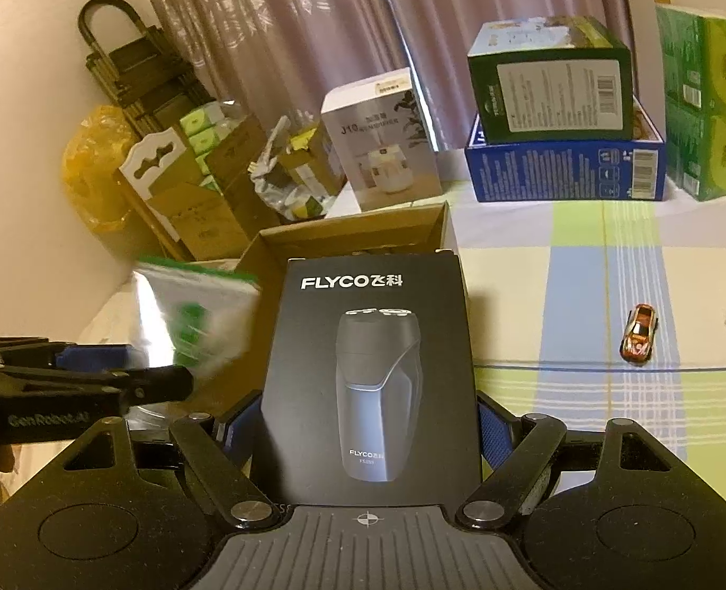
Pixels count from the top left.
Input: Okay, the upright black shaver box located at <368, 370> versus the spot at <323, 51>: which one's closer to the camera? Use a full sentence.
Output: Weighing the upright black shaver box located at <368, 370> against the spot at <323, 51> for camera distance, the nearer is the upright black shaver box located at <368, 370>.
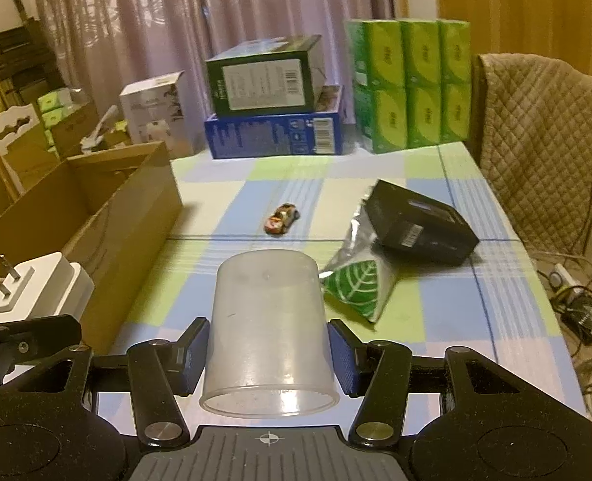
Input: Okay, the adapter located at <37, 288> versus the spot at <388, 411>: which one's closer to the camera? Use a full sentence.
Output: Weighing the adapter located at <37, 288> against the spot at <388, 411> for camera distance, the nearer is the spot at <388, 411>.
